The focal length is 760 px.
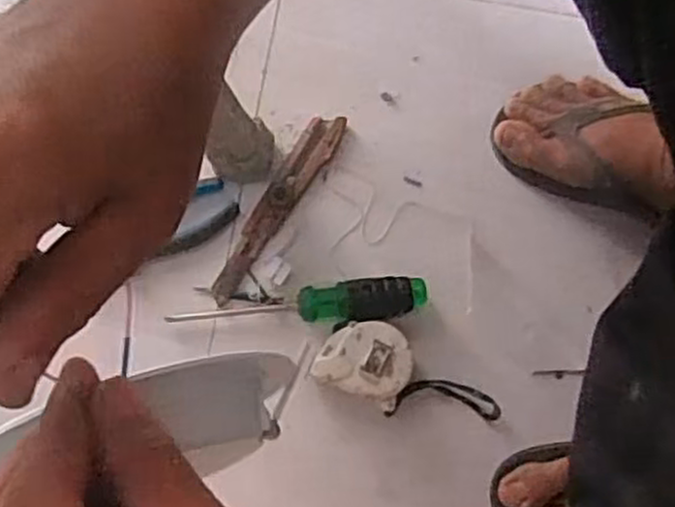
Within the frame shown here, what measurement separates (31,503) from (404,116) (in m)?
0.55

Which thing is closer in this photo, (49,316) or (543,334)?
(49,316)

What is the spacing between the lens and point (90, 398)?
0.22 meters

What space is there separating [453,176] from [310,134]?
133 millimetres

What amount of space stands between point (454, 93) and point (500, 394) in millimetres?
272

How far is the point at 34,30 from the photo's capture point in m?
0.19

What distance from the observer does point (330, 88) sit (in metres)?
0.68

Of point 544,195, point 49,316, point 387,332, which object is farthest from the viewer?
point 544,195

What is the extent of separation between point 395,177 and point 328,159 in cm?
6.2

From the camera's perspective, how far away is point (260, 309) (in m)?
0.64

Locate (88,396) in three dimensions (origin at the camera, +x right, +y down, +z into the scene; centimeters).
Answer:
(-7.4, 4.3, 22.5)

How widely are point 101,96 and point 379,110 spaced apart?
51.6cm

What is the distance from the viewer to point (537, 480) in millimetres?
597

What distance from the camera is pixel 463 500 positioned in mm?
630

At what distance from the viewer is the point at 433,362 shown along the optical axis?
2.108 feet

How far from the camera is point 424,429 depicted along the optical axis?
64.0cm

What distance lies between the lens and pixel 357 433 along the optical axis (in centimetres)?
63.8

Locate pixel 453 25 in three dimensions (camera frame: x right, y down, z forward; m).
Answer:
(0.108, -0.212, 0.705)

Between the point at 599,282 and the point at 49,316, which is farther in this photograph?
the point at 599,282

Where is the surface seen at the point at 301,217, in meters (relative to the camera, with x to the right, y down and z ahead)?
(-0.031, -0.031, 0.661)

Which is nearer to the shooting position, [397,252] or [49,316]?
[49,316]

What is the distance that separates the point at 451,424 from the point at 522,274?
14.1 centimetres

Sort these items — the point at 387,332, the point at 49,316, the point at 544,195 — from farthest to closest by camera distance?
the point at 544,195, the point at 387,332, the point at 49,316
